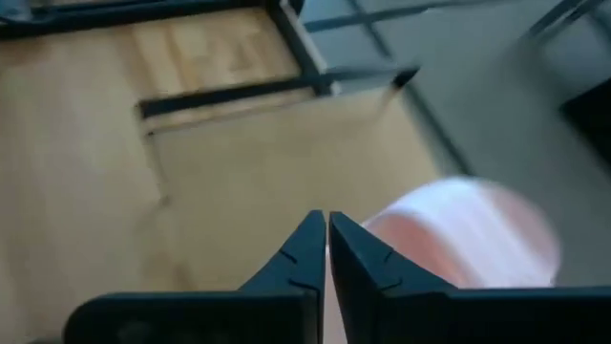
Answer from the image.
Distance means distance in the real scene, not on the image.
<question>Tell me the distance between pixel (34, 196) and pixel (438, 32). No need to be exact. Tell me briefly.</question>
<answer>I'd say 8 feet.</answer>
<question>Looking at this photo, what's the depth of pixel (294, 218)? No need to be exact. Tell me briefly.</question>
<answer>Somewhere near 1 foot.</answer>
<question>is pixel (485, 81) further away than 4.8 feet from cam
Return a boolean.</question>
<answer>true</answer>
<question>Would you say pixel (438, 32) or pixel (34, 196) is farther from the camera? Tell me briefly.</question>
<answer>Pixel (438, 32) sits farther back.</answer>
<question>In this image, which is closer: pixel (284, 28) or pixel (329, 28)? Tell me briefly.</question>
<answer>Pixel (284, 28), it seems.</answer>
